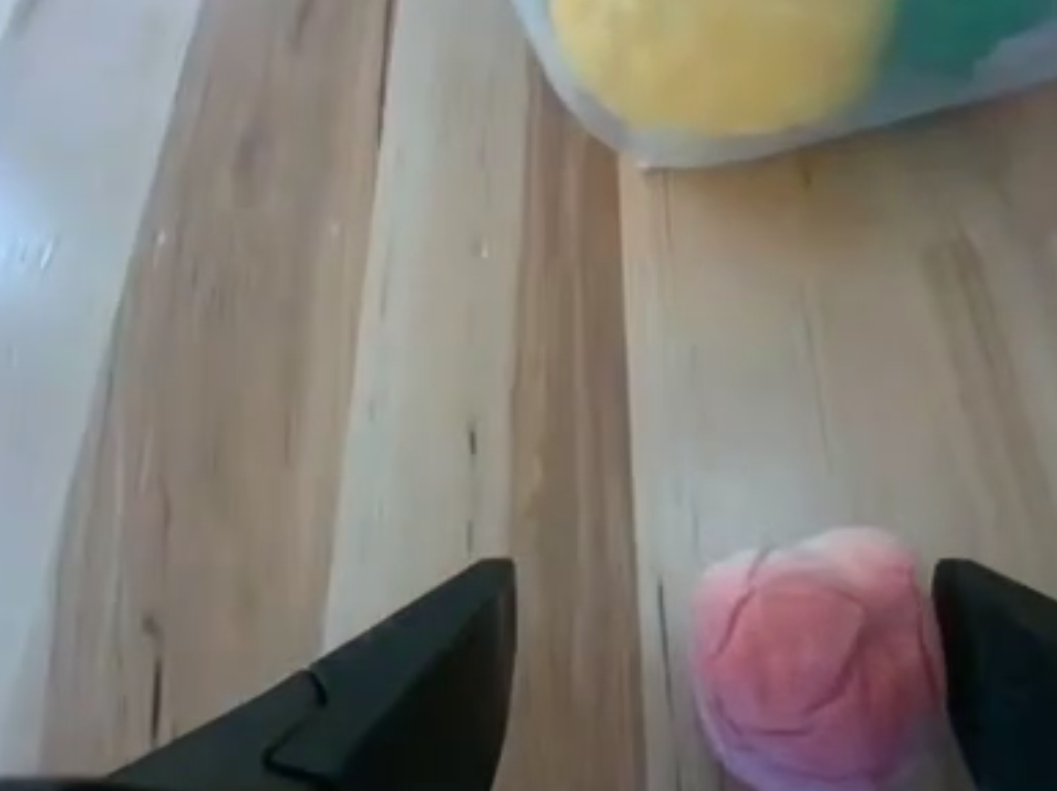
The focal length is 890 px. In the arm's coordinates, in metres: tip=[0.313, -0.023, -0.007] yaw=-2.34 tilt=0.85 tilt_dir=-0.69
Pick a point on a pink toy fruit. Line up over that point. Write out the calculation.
Pink toy fruit: at (820, 669)
Spot straight below the gripper: (743, 606)
Error right in the picture ≈ 0.008 m
Error up in the picture ≈ -0.012 m
Picture right, in the arm's axes = (cos(yaw), sin(yaw)) = (cos(-2.34), sin(-2.34)) = (-0.696, -0.718)
Picture up, in the arm's axes = (-sin(yaw), cos(yaw)) = (0.718, -0.696)
Move = error right × picture right + error up × picture up = 0.008 × (-0.696, -0.718) + (-0.012) × (0.718, -0.696) = (-0.014, 0.003) m
Goal = tip + move = (0.313, -0.023) + (-0.014, 0.003) = (0.299, -0.020) m
Distance to move = √((-0.014)² + 0.003²) = 0.014 m
Already lined up (within 0.02 m)? 0.014 < 0.02, so yes
